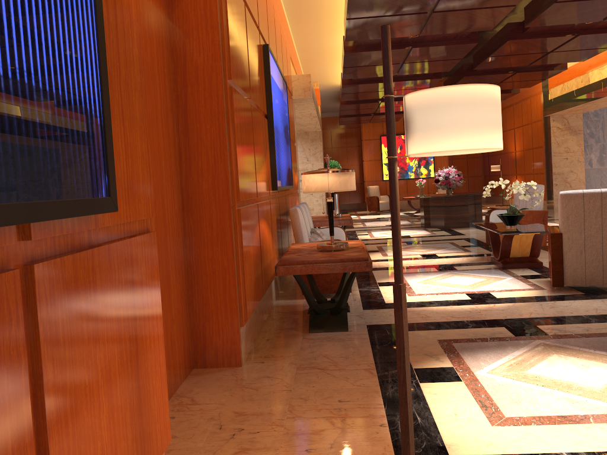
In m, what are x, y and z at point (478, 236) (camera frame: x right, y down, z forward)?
(3.27, 0.57, 9.85)

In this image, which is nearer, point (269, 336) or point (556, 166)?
point (269, 336)

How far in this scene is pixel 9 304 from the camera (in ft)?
3.31

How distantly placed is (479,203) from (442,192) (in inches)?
303

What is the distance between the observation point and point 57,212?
1088 mm

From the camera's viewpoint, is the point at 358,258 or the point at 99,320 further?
the point at 358,258

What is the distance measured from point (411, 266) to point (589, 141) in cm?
1117

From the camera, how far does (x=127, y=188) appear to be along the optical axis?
161 centimetres

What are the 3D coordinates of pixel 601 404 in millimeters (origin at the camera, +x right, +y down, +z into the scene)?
(1472, 976, 2590)

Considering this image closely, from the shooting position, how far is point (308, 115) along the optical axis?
12.0 meters

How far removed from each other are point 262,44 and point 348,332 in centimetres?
289

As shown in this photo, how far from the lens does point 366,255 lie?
13.2 feet

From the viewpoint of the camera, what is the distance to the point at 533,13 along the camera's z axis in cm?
737

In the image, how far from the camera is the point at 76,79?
122 cm

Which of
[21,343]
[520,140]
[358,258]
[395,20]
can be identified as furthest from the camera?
[520,140]

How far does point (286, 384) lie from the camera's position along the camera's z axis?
3106 millimetres

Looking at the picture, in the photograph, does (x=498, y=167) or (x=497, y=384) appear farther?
(x=498, y=167)

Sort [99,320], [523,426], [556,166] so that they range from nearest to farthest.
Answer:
[99,320] → [523,426] → [556,166]

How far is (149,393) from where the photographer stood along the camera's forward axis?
1.69 metres

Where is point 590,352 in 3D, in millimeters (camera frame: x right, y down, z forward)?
(1821, 924, 3330)

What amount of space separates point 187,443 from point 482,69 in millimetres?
10510

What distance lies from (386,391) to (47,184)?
2.35 meters

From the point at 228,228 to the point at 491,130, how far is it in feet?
7.11
